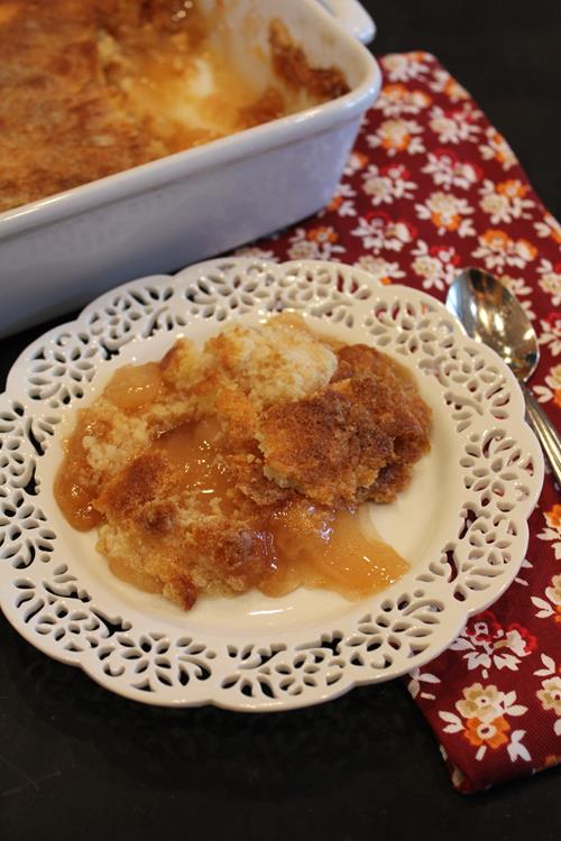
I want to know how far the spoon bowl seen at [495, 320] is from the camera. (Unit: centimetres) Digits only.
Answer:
54.8
